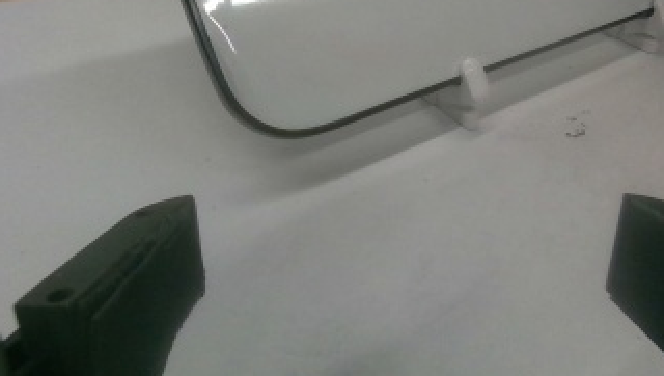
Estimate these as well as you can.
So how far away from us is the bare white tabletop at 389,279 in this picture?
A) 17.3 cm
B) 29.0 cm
A
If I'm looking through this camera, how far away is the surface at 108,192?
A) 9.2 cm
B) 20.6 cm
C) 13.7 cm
B
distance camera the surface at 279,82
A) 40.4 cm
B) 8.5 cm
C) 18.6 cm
C
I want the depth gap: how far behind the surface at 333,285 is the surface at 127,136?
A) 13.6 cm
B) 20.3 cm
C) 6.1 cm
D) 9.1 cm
C
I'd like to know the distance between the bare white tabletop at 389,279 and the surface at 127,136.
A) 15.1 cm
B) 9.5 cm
A
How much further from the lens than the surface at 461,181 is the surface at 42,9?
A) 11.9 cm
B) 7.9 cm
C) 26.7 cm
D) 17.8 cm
A
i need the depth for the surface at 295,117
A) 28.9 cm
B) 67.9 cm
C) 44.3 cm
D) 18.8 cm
D
